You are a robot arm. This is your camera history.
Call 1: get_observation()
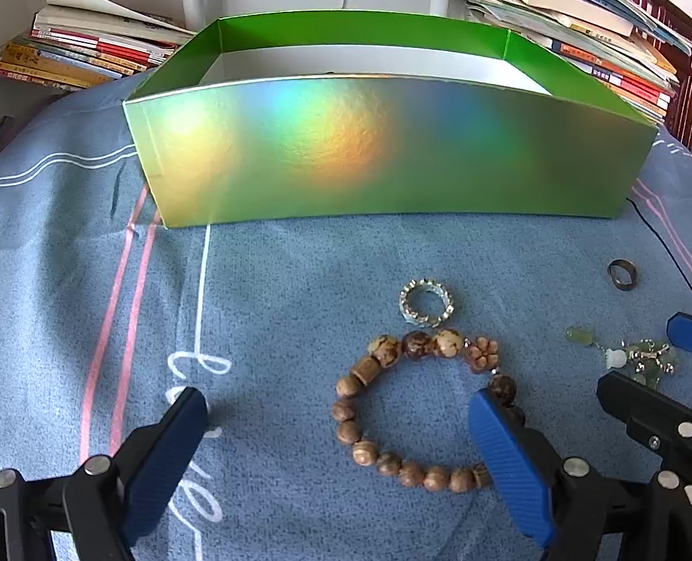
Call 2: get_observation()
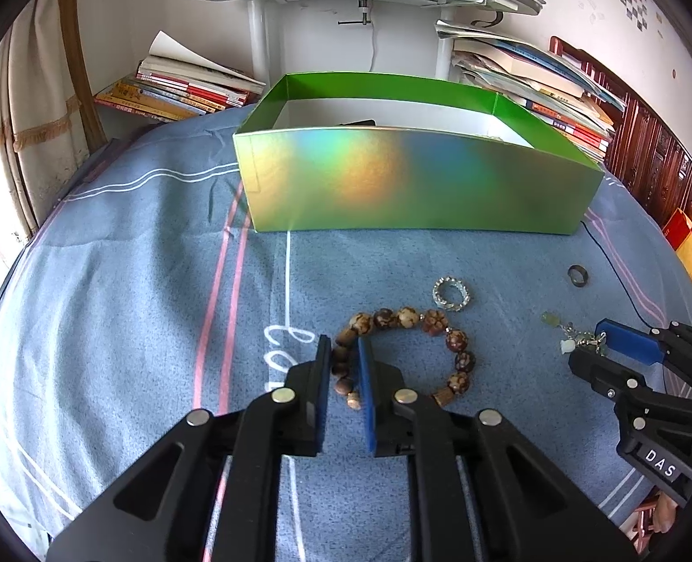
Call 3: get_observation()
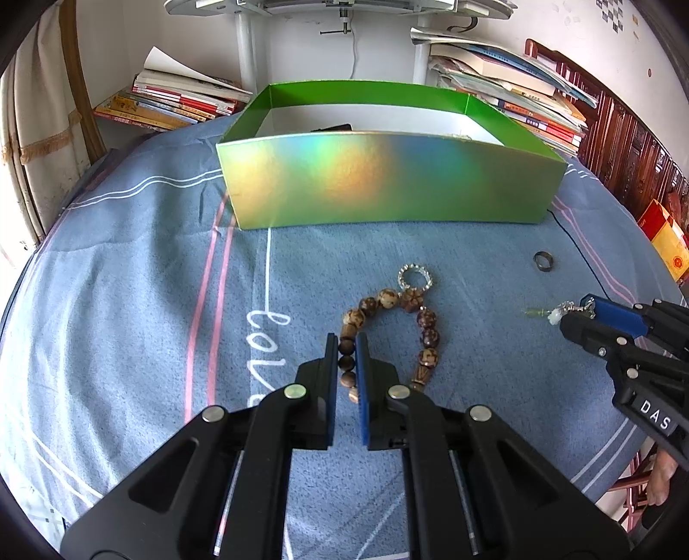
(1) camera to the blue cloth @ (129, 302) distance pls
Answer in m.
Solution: 0.146m
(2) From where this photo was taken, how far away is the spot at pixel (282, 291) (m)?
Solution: 0.157m
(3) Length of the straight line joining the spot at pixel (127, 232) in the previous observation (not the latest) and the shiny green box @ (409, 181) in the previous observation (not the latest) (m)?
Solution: 0.234m
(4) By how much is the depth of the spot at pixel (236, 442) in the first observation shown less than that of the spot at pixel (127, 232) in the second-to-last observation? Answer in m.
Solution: 0.077m
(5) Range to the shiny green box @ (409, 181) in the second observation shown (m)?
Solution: 0.152m
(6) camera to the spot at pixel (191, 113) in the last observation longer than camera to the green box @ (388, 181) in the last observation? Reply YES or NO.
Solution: YES
